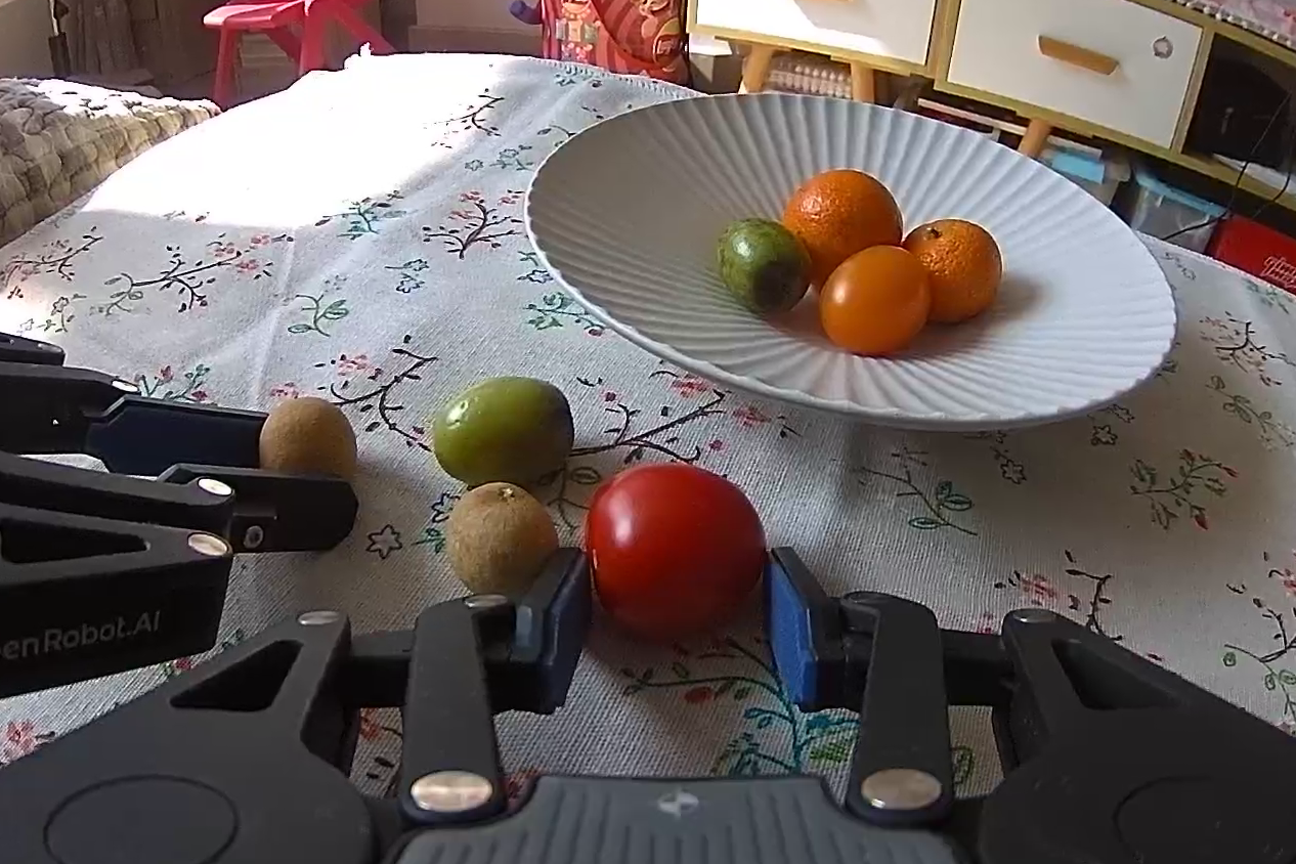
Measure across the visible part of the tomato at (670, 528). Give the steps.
Real size ≈ 3.3 cm
Opposite edges: (655, 464), (697, 635)
Apparent size = √((697 - 655)² + (635 - 464)²) = 176 px
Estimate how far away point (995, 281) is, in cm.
23.0
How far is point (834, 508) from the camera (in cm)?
18.3
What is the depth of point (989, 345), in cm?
21.9
